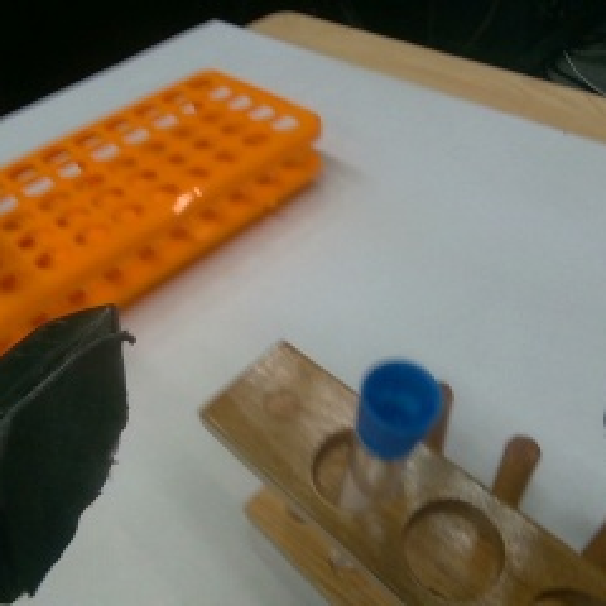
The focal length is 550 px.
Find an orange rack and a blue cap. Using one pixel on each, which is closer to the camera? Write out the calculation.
Orange rack: pixel (66, 233), depth ≈ 28.4 cm
Blue cap: pixel (402, 390), depth ≈ 11.2 cm
Compare the depths: 11.2 < 28.4
Closer to the camera: blue cap
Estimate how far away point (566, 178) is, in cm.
34.6
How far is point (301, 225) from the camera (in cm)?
34.3
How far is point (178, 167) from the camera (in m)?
0.315
